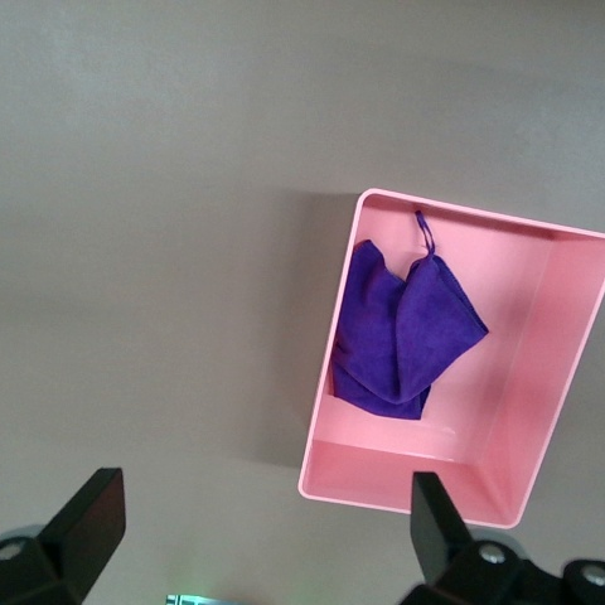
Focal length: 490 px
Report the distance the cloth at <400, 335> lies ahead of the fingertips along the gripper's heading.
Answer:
36.9 centimeters
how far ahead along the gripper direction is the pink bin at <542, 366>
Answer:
35.3 centimeters
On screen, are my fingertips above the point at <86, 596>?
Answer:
yes
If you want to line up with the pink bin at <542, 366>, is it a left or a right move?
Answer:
right
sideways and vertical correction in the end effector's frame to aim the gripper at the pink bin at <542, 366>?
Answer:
right: 26.9 centimeters, then down: 4.8 centimeters
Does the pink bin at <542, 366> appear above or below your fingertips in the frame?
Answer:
above
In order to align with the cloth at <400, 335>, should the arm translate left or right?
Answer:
right
